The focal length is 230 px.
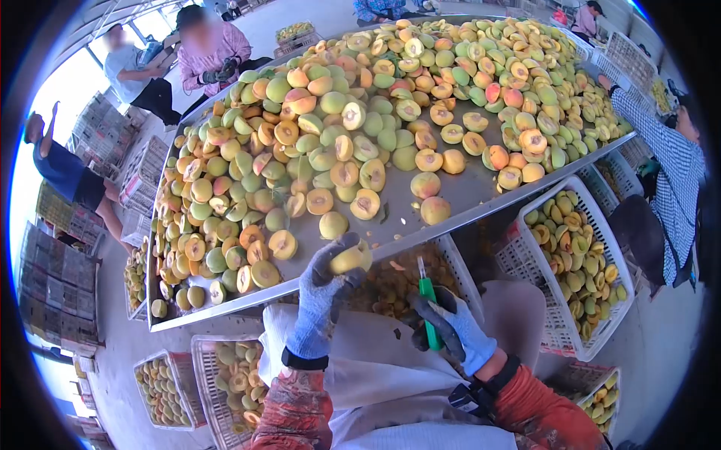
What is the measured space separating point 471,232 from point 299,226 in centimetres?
62.0

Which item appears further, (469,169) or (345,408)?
(469,169)

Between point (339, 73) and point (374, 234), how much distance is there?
426 mm

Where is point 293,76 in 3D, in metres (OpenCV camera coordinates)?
(-0.167, -0.371, 0.442)

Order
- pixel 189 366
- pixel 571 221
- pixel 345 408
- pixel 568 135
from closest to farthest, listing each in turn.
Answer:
1. pixel 345 408
2. pixel 568 135
3. pixel 571 221
4. pixel 189 366

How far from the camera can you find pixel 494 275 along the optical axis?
772mm

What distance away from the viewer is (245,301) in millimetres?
427

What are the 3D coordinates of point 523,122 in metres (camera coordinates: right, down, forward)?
(0.389, -0.263, 0.414)

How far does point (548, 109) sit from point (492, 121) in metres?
0.195

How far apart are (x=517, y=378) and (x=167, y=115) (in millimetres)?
3077

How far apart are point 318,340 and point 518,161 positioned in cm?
55.0

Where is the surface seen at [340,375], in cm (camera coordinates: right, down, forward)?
(-4.2, 26.7, 36.4)

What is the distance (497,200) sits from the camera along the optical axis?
40.5 cm

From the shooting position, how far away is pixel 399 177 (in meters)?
0.508

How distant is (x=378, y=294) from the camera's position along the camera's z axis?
2.124 feet

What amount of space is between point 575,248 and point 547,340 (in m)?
0.336

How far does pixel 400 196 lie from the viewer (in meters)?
0.489

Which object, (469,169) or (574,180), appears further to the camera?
(574,180)

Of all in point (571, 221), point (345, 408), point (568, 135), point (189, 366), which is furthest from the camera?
point (189, 366)

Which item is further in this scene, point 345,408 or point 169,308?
point 169,308

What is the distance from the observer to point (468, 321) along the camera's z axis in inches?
10.39

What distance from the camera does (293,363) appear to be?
0.859 feet

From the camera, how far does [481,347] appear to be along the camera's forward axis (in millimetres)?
244
